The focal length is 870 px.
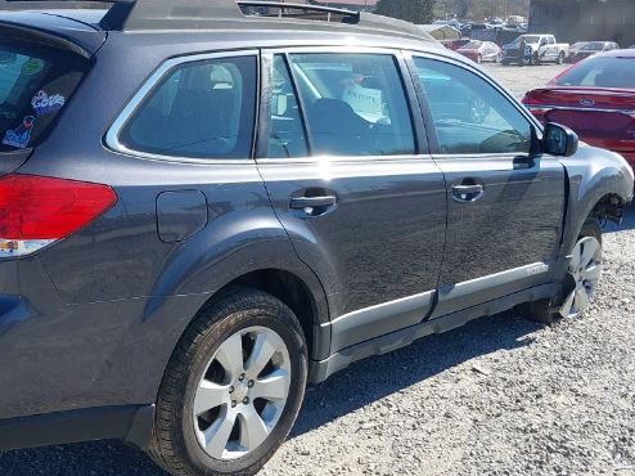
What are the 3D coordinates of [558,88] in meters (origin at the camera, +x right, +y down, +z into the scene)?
(2.51, -1.57, 9.37)

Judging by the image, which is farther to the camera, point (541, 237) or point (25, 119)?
point (541, 237)

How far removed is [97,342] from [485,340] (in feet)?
10.4

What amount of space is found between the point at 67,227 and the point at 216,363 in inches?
35.1

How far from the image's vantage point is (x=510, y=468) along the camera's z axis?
12.8ft

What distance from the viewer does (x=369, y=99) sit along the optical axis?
13.6ft

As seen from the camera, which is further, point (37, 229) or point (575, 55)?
point (575, 55)

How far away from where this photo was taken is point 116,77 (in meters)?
3.03

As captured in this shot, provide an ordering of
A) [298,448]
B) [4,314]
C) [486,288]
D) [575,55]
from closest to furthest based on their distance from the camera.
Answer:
[4,314] < [298,448] < [486,288] < [575,55]

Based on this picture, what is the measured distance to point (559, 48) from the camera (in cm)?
5053

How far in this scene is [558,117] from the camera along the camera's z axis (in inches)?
359

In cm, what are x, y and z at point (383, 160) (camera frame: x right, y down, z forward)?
(30, -36, 402)

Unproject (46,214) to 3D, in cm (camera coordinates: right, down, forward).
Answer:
(-87, -8, 274)

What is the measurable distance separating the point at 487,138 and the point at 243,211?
1.92 m

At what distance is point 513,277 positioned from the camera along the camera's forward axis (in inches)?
195

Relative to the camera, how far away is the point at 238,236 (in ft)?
10.6

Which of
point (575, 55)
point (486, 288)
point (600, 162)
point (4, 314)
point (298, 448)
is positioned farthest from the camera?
point (575, 55)

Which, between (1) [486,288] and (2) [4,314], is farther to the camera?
(1) [486,288]

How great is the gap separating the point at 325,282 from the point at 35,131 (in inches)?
55.6

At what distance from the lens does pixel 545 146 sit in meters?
5.06

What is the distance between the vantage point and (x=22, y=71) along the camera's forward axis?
3.06m

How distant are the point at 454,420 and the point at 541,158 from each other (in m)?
1.64

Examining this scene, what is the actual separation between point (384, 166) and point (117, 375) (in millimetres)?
1640
